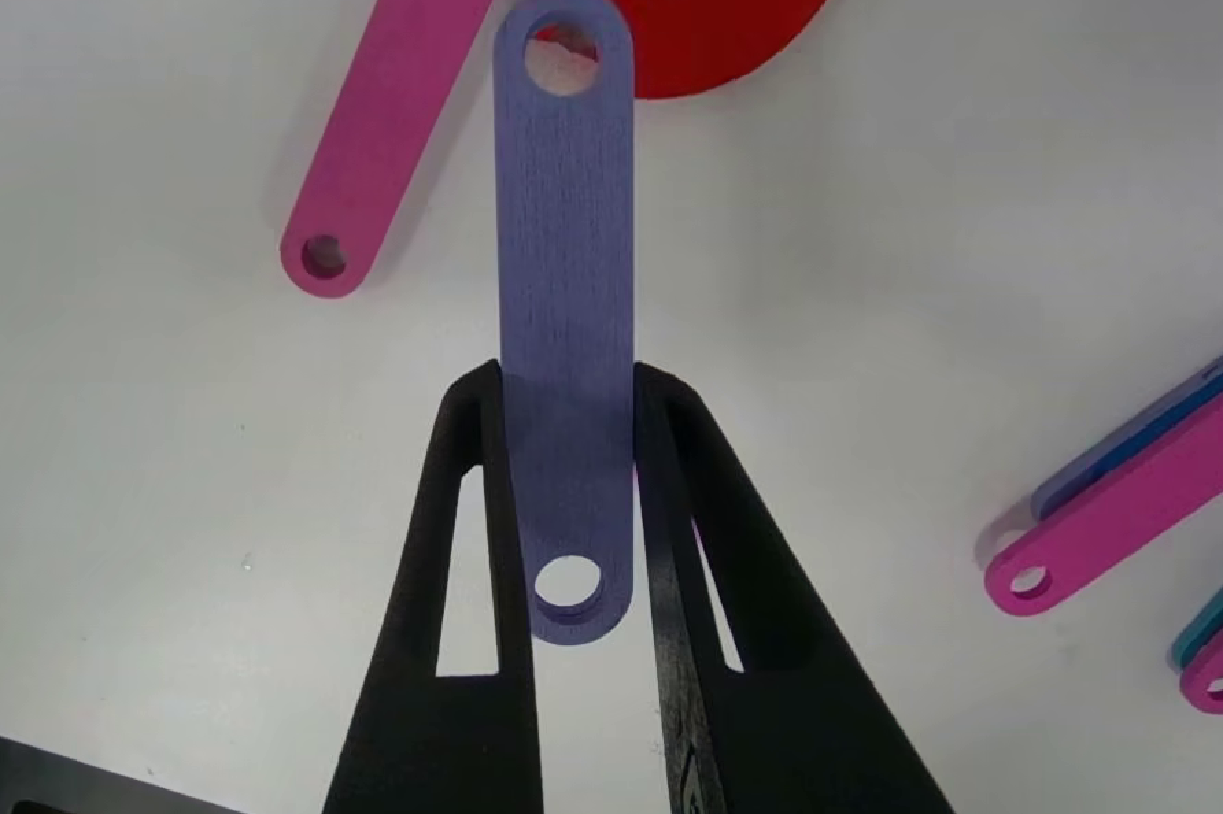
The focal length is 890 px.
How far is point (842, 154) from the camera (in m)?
0.173
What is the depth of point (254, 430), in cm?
19.7
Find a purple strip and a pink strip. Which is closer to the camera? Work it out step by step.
Purple strip: at (564, 287), depth ~ 11.6 cm
Pink strip: at (384, 107), depth ~ 16.3 cm
Comparison: 11.6 < 16.3
Closer to the camera: purple strip
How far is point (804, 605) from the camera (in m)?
0.086
